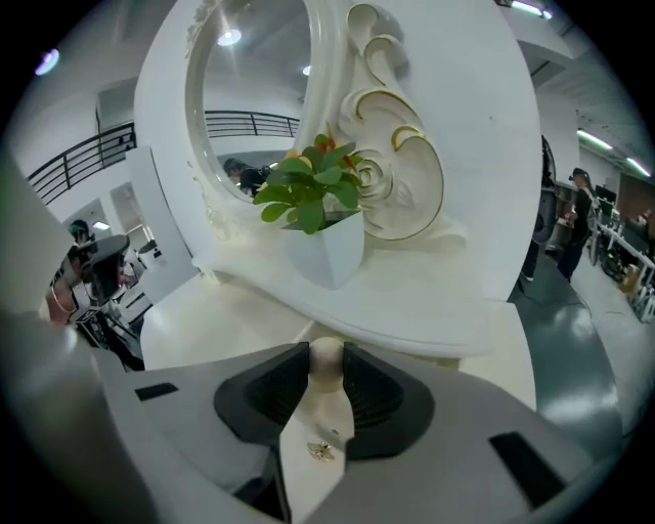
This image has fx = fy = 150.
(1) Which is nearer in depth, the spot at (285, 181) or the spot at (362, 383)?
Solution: spot at (362, 383)
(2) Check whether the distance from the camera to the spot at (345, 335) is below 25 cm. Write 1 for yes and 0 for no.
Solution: 1
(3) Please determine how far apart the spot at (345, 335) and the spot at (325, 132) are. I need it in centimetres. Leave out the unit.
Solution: 22.6
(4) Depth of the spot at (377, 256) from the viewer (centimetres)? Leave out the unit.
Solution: 19.4
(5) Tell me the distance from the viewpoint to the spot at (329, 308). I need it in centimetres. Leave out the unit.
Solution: 14.5
